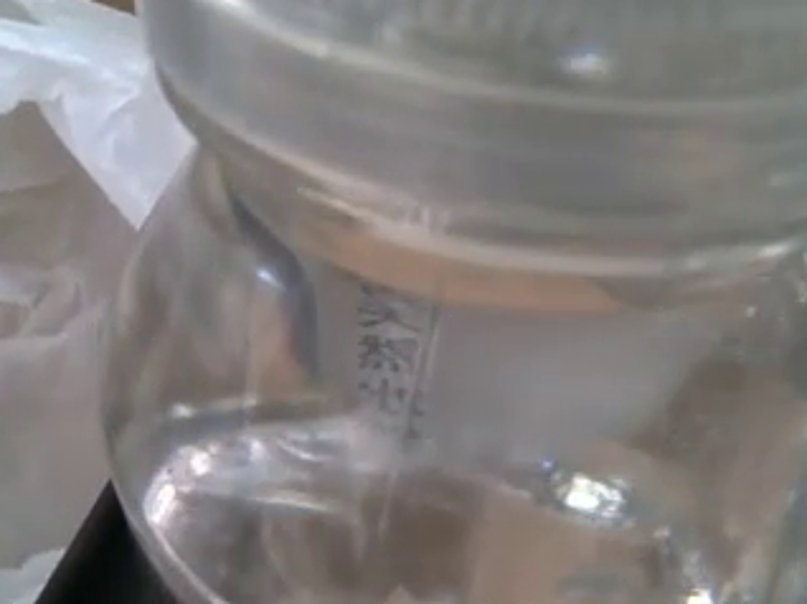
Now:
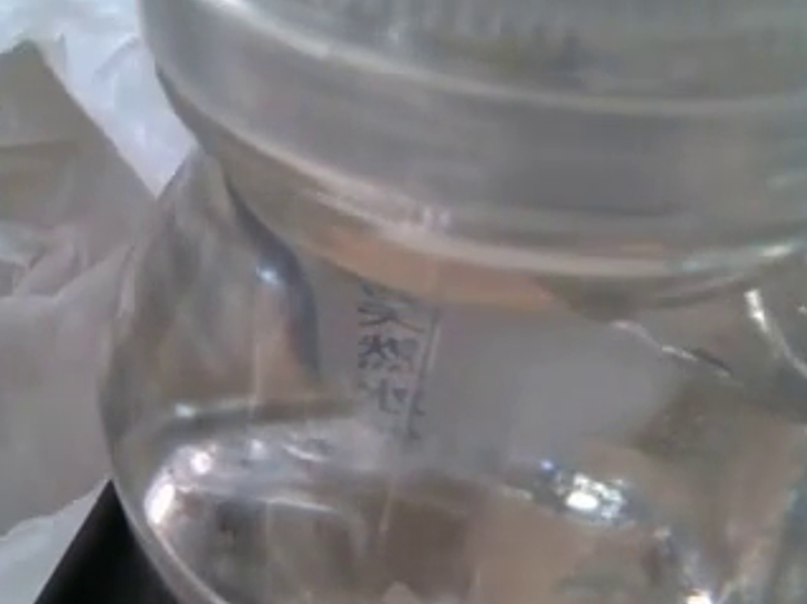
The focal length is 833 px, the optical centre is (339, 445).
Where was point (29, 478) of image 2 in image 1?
[40, 512]
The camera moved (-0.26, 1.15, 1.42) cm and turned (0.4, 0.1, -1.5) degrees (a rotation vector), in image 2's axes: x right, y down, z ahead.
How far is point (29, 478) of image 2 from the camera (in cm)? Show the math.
Match in image 1: (40, 512)
Lens distortion: small
Without the rotation = (40, 512) rotated by (-0.4, -0.1, 1.5) degrees = (36, 510)
Disparity in y = 510 - 478 = 32 px
Pixels from centre = 510 - 445 = 65 px
Depth = (focal length * move down - pixels from centre * move ahead) / disparity = (833 * 1.15 - 65 * 1.42) / 32 = (957.95 - 92.3) / 32 = 865.65 / 32 = 27.1 cm
